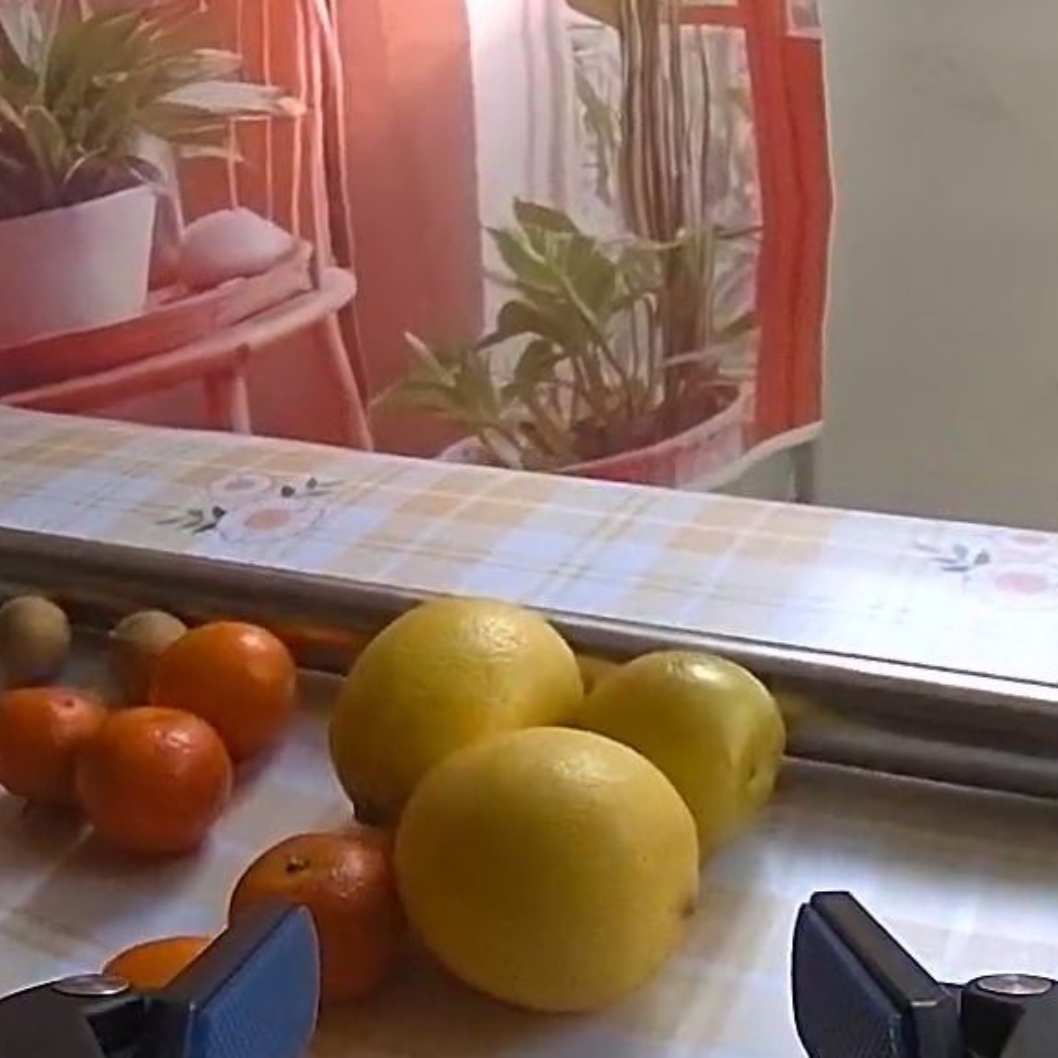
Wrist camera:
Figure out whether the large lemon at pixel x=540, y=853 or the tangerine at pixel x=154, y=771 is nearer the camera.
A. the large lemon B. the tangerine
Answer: A
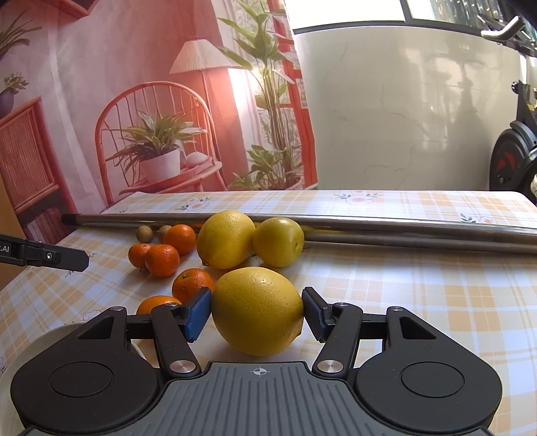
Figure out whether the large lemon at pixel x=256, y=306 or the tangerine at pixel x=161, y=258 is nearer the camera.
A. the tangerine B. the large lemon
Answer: B
